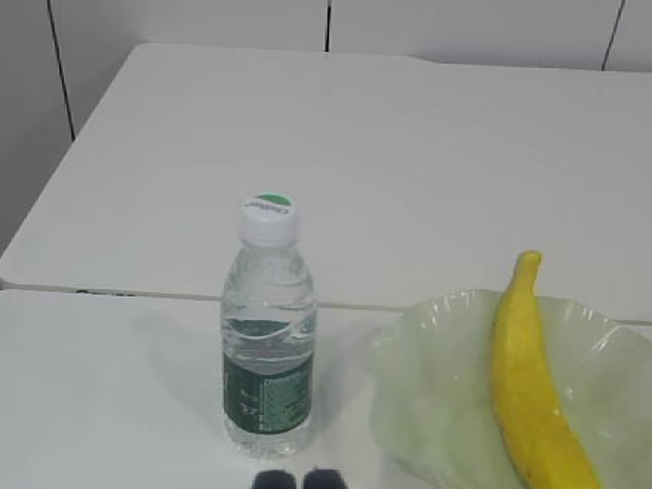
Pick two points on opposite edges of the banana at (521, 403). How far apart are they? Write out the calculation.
Actual size ≈ 4.3 cm
Edges: (493, 411), (559, 394)
Size in pixels = sqrt((559 - 493)^2 + (411 - 394)^2) = 68 px
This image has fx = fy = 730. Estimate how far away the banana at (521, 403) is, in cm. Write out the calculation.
Depth = focal length * actual size / size in pixels = 730 * 4.3 / 68 = 46.2 cm
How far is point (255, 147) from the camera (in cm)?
83.4
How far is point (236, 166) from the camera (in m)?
0.799
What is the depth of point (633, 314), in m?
0.613
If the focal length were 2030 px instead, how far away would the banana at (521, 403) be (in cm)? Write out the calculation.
Depth = focal length * actual size / size in pixels = 2030 * 4.3 / 68 = 128.4 cm
